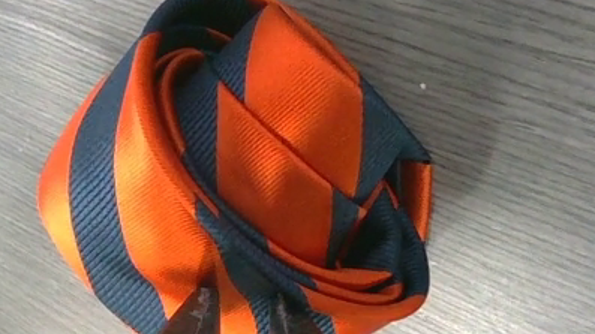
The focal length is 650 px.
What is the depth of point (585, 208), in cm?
13.9
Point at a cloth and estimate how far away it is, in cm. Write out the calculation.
Location: (234, 175)
Opposite edges: (114, 70), (374, 329)
Size in the image = √((374 − 114)² + (329 − 70)²) = 367 px
True size ≈ 7.8 cm
Depth = focal length × true size / size in the image = 650 × 7.8 / 367 = 13.8 cm
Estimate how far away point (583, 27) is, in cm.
12.0
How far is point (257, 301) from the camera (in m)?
0.14
